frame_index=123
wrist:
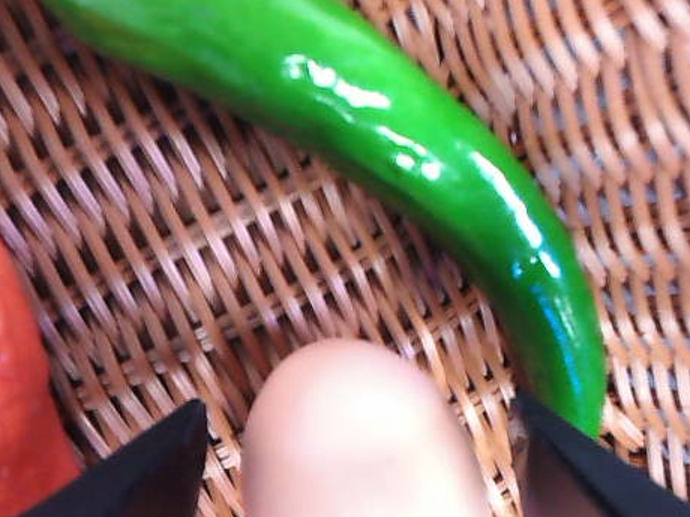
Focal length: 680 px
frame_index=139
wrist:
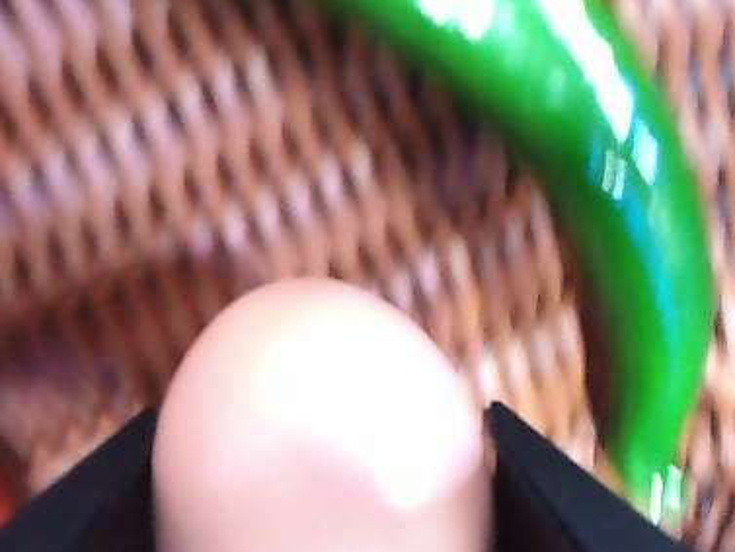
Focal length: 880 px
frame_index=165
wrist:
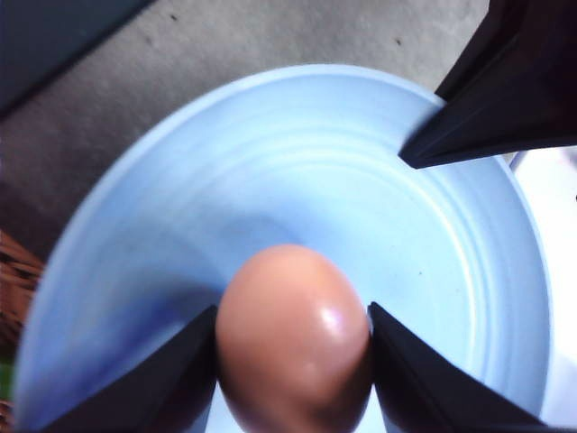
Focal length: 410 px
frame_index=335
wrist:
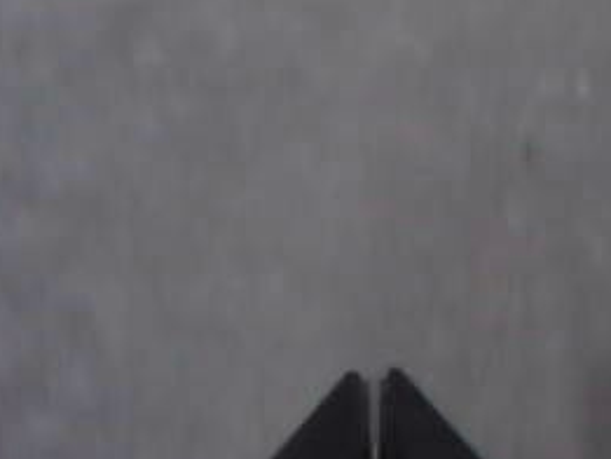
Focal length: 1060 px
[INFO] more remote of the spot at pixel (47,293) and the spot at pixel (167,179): The spot at pixel (167,179).
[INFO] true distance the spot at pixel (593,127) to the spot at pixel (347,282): 18.5cm.
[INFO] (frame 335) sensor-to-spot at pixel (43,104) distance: 54.0cm.
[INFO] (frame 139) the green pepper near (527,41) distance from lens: 10.5cm.
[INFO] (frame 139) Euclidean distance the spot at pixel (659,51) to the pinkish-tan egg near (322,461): 7.6cm.
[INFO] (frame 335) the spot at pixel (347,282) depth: 42.8cm.
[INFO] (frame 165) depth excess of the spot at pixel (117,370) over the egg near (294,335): 2.5cm.
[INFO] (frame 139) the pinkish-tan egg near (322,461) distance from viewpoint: 9.1cm.
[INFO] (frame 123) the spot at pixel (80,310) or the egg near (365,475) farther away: The spot at pixel (80,310).
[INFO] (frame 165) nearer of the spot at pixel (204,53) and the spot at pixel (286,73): The spot at pixel (286,73).
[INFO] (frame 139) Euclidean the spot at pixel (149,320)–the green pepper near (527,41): 6.9cm.
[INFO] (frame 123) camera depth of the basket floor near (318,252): 14.7cm.
